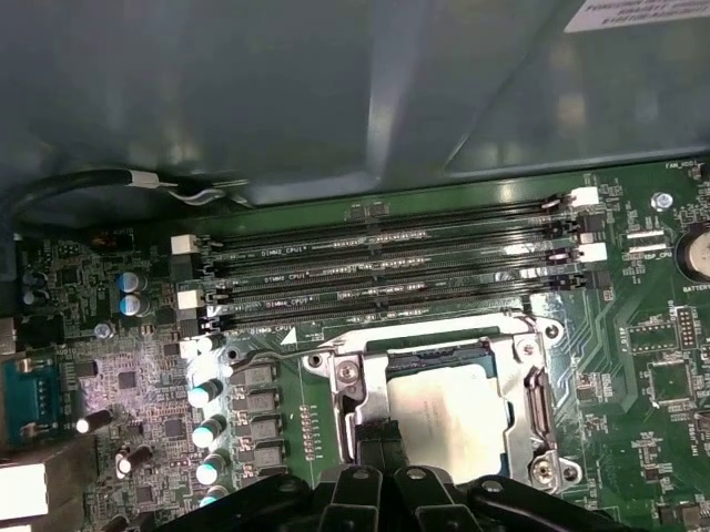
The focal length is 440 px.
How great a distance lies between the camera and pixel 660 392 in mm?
173

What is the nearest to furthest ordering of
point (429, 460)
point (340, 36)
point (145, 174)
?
point (340, 36)
point (145, 174)
point (429, 460)

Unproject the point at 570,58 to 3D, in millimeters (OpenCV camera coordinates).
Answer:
(43, -42, 86)

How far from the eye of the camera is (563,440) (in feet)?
0.56

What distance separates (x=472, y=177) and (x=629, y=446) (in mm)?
123

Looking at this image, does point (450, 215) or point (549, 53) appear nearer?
point (549, 53)

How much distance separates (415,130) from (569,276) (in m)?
0.09

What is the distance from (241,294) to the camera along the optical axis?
17.2 centimetres

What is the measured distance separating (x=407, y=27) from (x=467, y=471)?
152 mm

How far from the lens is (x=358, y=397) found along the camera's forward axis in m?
0.17

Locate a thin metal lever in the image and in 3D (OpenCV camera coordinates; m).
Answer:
(282,356), at (-0.028, 0.034, 0.173)

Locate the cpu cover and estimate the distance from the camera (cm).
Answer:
(535, 405), 16.7 cm

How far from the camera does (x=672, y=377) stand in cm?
17.3

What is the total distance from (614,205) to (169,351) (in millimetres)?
187

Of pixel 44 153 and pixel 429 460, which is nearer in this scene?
pixel 44 153

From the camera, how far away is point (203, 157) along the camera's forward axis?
126 mm

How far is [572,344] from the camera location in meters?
0.17

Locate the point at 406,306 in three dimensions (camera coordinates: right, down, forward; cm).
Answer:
(2.1, 1.4, 17.3)

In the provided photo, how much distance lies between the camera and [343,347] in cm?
17.2
